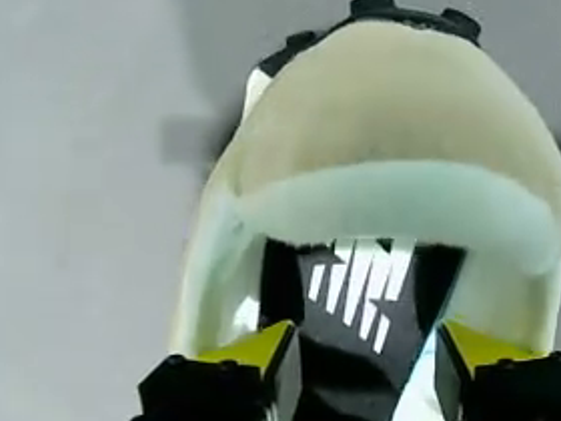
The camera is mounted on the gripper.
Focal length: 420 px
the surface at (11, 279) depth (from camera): 20.6cm.
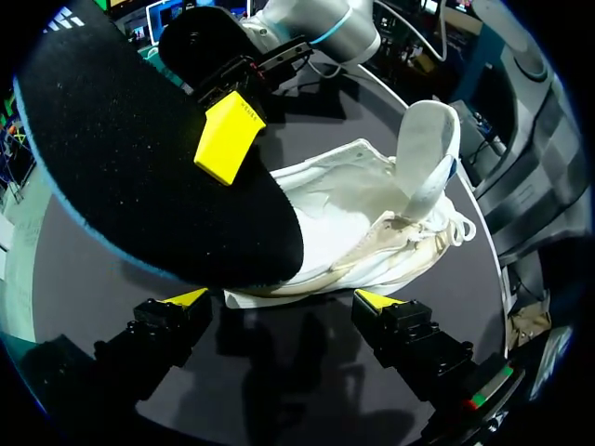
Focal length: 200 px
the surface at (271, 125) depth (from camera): 29.5cm.
